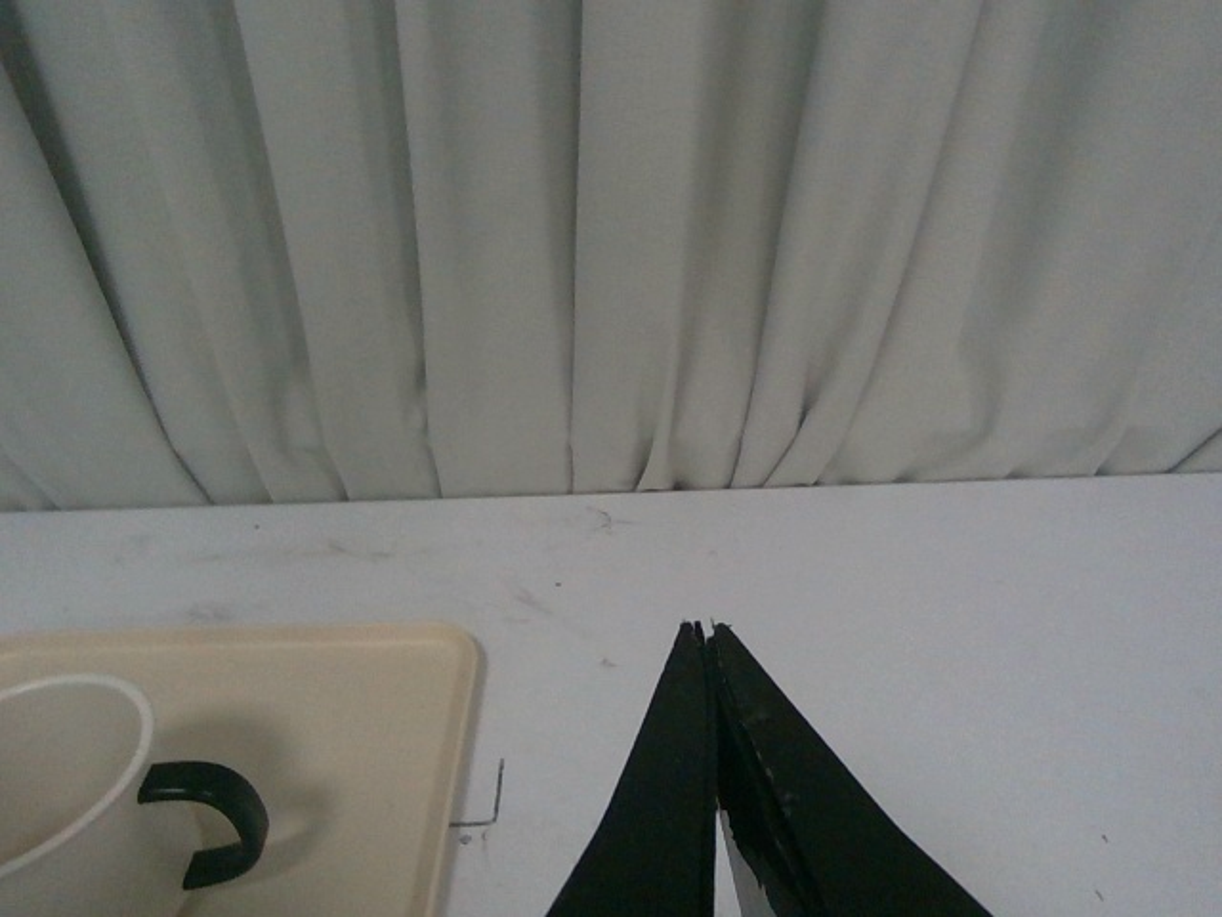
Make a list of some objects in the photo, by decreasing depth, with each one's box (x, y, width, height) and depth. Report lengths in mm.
- white curtain: [0, 0, 1222, 508], 447 mm
- beige tray: [0, 625, 477, 292], 391 mm

